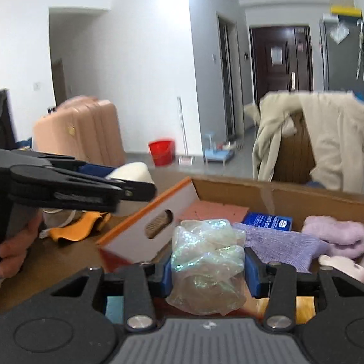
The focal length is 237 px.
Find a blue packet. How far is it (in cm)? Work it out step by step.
Pixel: (269, 220)
Edges: (244, 217), (292, 225)
Apparent span = √((292 - 244)² + (225 - 217)²) = 49 px
Actual span ≈ 7.8 cm
Depth = focal length × actual span / apparent span = 237 × 7.8 / 49 = 37.7 cm
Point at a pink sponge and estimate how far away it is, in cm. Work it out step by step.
Pixel: (216, 212)
Edges: (185, 210), (246, 213)
Apparent span = √((246 - 185)² + (213 - 210)²) = 61 px
Actual span ≈ 10.3 cm
Depth = focal length × actual span / apparent span = 237 × 10.3 / 61 = 40.0 cm
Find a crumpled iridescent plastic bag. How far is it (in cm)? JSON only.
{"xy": [206, 263], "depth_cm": 11.7}
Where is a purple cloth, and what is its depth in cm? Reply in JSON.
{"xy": [279, 247], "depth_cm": 28.7}
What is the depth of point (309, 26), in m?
3.21
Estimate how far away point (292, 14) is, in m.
3.22
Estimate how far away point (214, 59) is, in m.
2.89
